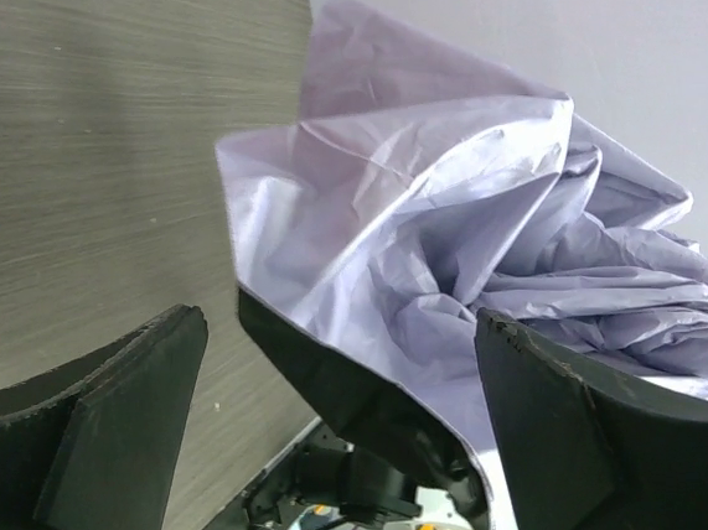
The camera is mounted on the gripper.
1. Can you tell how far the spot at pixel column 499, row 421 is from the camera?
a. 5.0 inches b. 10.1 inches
a. 5.0 inches
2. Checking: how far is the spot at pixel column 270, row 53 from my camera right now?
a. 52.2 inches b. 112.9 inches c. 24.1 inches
c. 24.1 inches
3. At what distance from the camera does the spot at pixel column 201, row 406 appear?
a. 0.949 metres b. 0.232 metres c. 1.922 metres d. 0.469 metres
d. 0.469 metres
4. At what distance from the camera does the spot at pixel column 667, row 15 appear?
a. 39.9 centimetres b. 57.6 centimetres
b. 57.6 centimetres
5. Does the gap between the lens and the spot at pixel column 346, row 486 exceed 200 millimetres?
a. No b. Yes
b. Yes
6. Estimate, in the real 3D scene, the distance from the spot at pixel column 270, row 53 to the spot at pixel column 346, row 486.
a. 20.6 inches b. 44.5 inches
a. 20.6 inches
